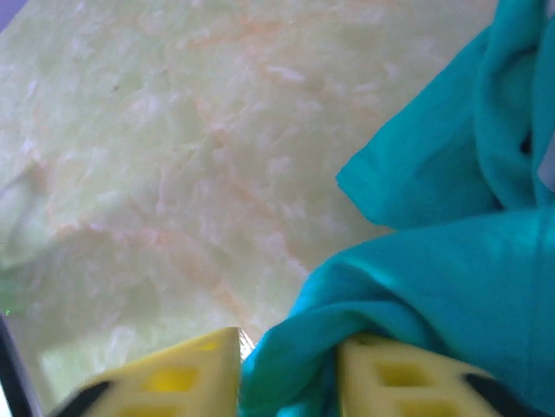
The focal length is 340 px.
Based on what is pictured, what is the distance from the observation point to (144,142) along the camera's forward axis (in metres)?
0.244

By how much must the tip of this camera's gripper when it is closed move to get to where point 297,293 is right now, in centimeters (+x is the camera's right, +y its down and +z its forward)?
(0.8, 0.9, 8.9)

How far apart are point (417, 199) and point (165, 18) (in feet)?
0.799

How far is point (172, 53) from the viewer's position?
0.836 ft

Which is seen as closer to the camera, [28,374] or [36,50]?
[28,374]

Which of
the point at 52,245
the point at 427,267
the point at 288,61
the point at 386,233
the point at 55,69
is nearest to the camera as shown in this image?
the point at 427,267

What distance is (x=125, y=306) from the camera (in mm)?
217

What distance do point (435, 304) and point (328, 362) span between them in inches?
1.25

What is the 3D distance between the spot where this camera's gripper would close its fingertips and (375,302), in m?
0.028

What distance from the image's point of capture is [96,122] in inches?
10.45

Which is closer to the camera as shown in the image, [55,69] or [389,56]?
[389,56]

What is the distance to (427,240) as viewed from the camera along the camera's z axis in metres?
0.089

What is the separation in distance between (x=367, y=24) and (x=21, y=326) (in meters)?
0.315

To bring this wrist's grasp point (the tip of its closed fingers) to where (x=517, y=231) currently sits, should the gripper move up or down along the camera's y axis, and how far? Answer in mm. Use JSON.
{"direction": "up", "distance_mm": 31}

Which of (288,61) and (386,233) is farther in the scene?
(288,61)

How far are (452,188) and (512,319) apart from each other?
71 mm

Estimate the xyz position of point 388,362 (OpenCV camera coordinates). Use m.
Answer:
(0.023, 0.032, 0.071)

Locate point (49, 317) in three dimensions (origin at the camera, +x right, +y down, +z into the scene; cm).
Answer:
(-16.3, 7.6, 23.6)

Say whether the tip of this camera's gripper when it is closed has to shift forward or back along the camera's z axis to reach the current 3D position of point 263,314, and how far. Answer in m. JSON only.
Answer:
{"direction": "forward", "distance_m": 0.092}

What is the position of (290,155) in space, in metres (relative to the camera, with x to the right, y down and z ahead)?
(0.006, -0.032, 0.202)

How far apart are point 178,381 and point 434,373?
53 mm

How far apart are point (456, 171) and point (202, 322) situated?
0.507ft

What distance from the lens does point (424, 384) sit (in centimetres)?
6.5

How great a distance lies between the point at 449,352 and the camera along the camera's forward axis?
8.0 cm

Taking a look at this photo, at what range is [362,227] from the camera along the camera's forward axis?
17.8cm

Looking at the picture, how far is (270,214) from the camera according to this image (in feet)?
0.647

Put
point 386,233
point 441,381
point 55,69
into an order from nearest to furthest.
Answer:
1. point 441,381
2. point 386,233
3. point 55,69
